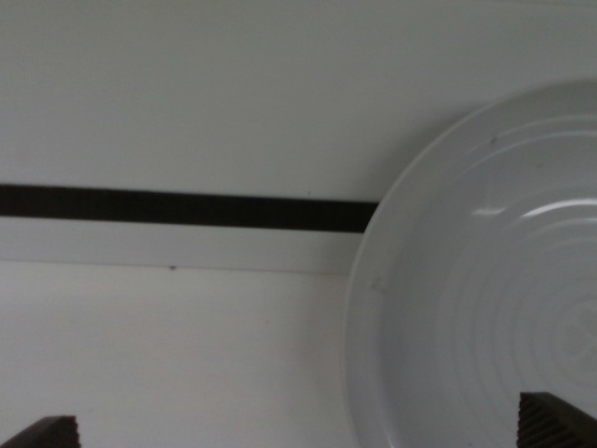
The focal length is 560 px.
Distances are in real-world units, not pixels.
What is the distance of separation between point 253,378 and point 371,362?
4.7 cm

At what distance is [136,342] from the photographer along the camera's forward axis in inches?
8.97

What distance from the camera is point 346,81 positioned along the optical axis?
0.748ft

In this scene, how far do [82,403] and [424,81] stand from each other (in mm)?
188

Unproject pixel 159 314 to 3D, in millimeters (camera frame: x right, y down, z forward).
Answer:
(-55, 36, 228)

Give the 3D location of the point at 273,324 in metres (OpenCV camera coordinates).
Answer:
(-0.010, 0.040, 0.225)

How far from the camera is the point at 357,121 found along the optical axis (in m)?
0.23

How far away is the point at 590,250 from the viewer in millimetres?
217

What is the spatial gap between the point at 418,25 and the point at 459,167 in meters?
0.06

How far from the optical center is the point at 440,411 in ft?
0.72

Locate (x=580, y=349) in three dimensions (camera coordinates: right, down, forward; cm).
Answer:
(11.2, 5.0, 21.7)

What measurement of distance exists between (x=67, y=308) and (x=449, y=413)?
0.516 feet

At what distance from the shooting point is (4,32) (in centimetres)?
23.8

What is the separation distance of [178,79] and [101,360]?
0.382 ft

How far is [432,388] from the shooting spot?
0.22 m

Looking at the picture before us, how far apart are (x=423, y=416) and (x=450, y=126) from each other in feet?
0.39

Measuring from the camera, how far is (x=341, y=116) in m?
0.23

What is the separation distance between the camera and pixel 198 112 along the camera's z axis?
232mm
